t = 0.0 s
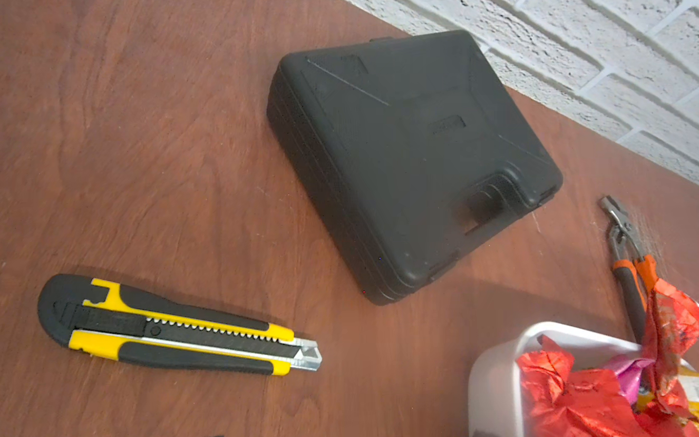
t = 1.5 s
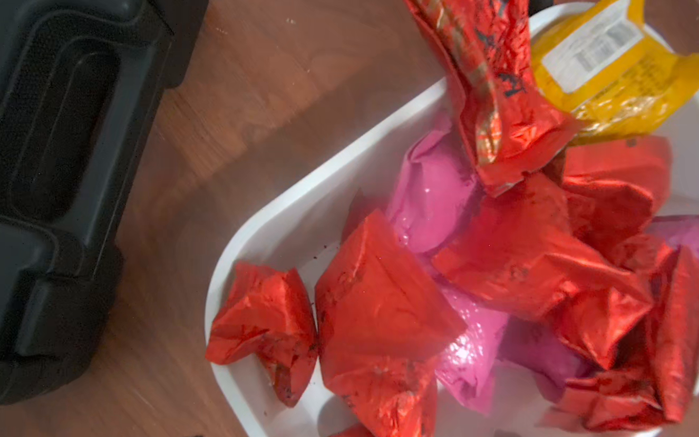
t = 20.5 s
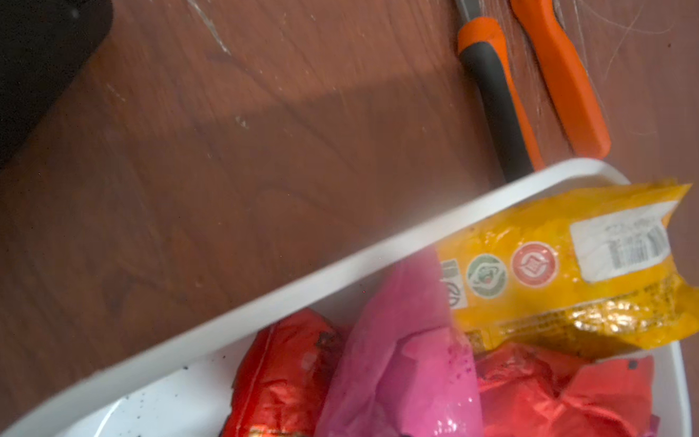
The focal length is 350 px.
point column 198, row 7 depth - 5.7 inches.
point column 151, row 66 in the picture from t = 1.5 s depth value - 7.1 inches.
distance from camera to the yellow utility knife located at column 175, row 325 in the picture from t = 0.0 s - 8.4 inches.
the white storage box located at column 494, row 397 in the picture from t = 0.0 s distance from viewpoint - 9.7 inches.
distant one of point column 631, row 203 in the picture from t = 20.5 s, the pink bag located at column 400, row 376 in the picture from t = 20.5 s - Point column 631, row 203 in the picture from t = 20.5 s.
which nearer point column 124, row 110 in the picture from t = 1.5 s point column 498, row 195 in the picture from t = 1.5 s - Point column 498, row 195 in the picture from t = 1.5 s.
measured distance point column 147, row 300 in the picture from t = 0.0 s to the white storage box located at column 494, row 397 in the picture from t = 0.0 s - 9.5 inches.
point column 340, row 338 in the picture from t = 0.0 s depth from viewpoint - 10.4 inches.
